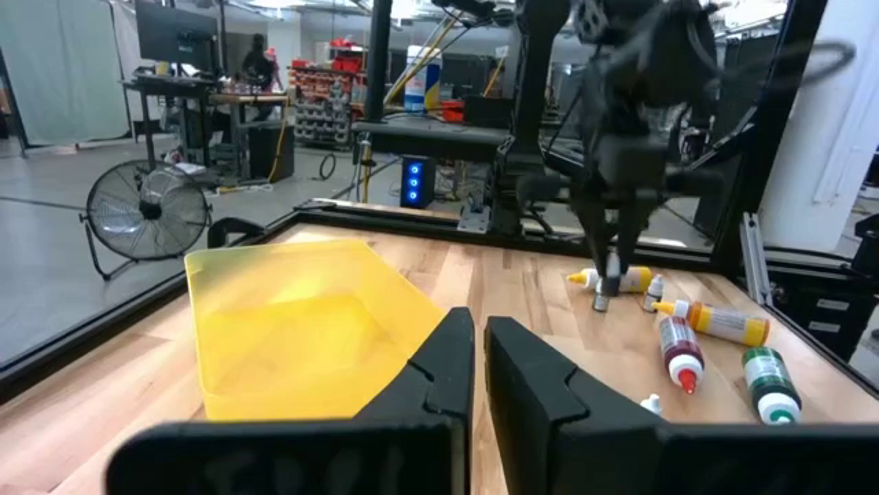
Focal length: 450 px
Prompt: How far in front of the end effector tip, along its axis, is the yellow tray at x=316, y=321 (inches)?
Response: 13.7

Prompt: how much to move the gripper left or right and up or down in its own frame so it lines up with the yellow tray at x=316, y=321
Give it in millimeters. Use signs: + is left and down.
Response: (155, 189)

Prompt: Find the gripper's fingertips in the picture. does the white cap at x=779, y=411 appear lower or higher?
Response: lower

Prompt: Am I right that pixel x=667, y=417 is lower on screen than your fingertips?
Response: yes

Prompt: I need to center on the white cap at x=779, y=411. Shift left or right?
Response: right

